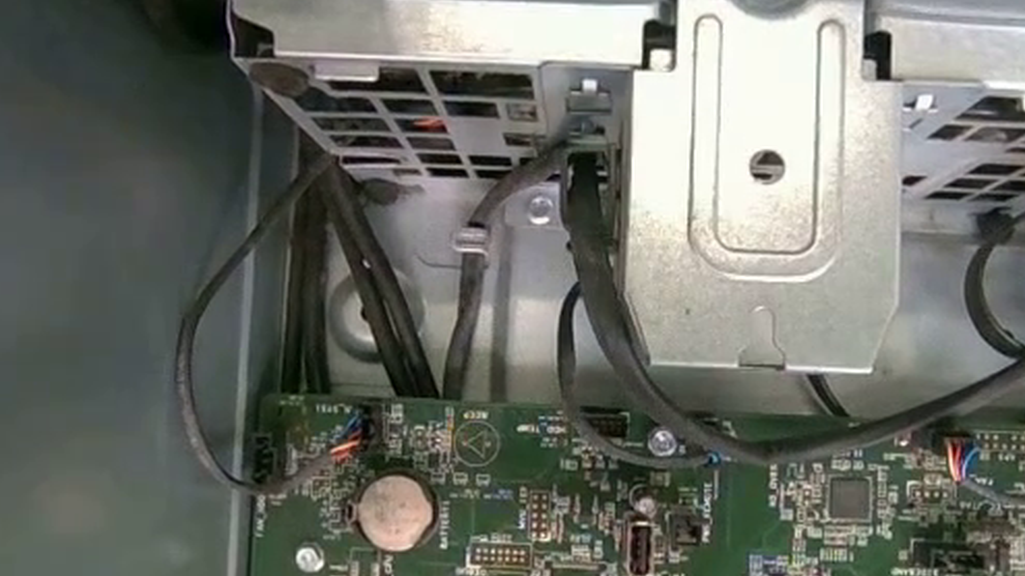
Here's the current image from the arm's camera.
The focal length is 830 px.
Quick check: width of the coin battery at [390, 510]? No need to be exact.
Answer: roughly 22 millimeters
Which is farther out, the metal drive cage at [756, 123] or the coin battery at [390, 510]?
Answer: the coin battery
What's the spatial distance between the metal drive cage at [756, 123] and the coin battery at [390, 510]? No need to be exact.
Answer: roughly 136 millimeters
